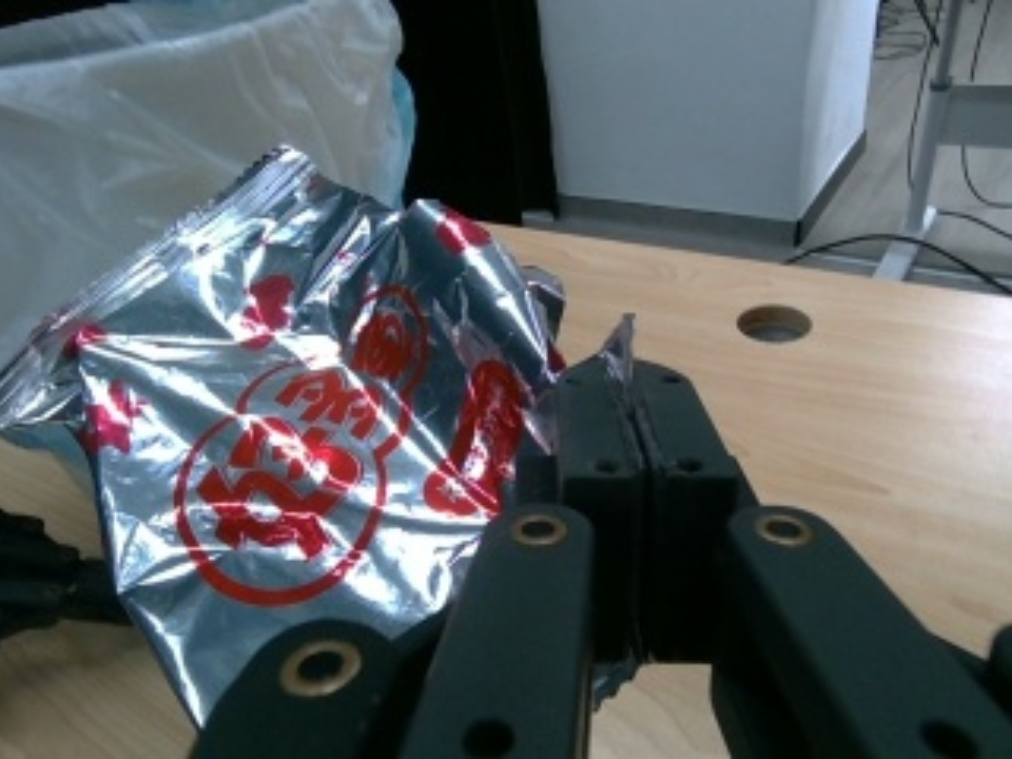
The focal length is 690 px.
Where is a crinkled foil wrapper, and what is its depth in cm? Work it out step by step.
Location: (292, 377)
Endpoints: (107, 559), (513, 267)
Span in pixels = sqrt((513 - 107)^2 + (559 - 267)^2) = 500 px
Physical span: about 8.5 cm
Depth = focal length * physical span / span in pixels = 690 * 8.5 / 500 = 11.7 cm
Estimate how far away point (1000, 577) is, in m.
0.293
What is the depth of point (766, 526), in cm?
7.4
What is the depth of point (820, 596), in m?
0.062
